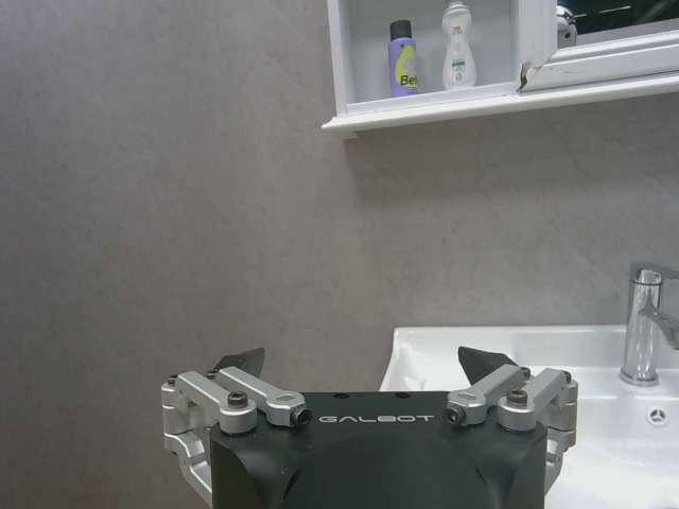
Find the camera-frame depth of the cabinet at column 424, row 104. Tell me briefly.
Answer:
It's 63.2 centimetres away.
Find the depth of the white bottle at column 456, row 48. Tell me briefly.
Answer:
It's 62.4 centimetres away.
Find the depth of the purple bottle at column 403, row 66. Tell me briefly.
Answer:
It's 65.6 centimetres away.
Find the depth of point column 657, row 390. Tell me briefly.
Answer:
It's 62.9 centimetres away.
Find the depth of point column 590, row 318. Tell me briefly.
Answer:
It's 72.0 centimetres away.
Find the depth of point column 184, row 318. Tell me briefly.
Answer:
It's 93.1 centimetres away.
